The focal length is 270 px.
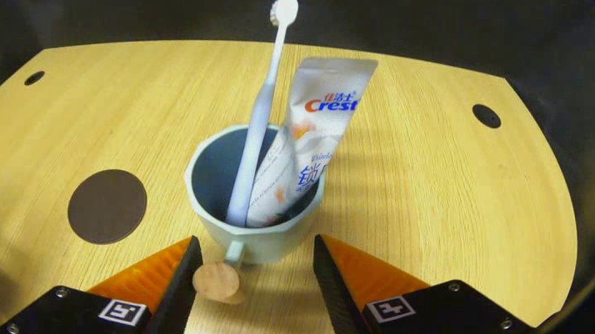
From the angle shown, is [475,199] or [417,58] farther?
[417,58]

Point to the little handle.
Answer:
(232,255)

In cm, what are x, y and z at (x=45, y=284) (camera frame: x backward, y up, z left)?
(-14.4, -13.3, 21.5)

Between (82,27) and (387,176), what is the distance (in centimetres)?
57.9

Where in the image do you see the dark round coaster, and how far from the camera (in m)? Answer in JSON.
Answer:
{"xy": [107, 206], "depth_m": 0.207}

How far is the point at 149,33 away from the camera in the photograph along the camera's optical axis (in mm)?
406

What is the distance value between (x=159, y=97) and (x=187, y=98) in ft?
0.135

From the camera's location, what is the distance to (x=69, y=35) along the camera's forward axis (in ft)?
1.088

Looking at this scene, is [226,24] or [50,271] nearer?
[50,271]

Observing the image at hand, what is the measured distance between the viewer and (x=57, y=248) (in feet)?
0.561

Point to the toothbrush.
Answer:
(259,119)

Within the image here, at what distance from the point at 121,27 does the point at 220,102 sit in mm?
323

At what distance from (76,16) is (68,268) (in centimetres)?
49.5

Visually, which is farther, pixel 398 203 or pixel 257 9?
pixel 257 9

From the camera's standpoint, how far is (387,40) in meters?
0.381

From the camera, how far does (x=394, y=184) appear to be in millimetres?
251

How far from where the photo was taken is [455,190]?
0.822ft

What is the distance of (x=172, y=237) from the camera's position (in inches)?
7.90

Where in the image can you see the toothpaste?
(313,136)

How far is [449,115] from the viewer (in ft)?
1.053

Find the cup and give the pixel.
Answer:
(292,231)

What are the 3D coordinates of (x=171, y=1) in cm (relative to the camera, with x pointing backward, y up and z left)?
(-34.3, 31.3, 19.7)
